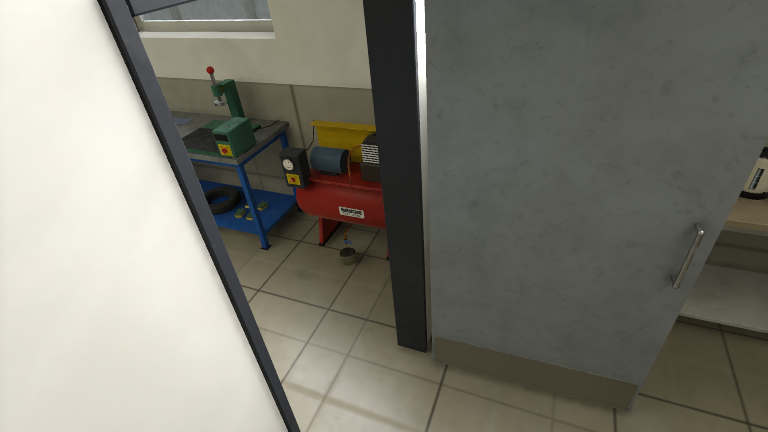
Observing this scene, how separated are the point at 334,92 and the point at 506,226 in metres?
1.87

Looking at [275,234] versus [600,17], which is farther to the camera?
[275,234]

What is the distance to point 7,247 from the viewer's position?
1.401ft

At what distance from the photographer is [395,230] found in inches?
78.11

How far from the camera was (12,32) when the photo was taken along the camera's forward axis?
40.3 cm

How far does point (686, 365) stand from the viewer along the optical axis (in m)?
2.27

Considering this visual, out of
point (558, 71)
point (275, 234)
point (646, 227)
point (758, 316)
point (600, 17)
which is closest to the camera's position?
point (600, 17)

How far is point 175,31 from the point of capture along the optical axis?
11.567 ft

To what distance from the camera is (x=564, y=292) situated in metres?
1.78

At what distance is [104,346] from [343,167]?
97.97 inches

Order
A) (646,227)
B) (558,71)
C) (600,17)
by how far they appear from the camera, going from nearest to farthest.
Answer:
(600,17), (558,71), (646,227)

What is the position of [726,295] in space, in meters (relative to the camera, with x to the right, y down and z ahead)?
(2.051, 0.476, 2.454)

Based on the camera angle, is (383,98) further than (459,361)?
No

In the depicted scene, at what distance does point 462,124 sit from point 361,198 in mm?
1514

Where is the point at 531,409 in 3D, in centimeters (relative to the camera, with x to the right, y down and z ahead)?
(77.4, 101.5, 215.0)

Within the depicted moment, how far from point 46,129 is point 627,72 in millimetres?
1382

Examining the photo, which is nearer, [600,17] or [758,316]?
[600,17]

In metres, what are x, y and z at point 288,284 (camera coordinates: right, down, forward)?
(-0.712, 0.510, 3.053)

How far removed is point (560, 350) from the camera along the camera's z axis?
2.00 metres

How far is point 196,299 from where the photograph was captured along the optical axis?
0.69 metres

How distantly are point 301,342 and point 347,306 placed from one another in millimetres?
393

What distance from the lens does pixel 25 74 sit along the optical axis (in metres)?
0.42

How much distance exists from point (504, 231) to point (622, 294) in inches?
21.48
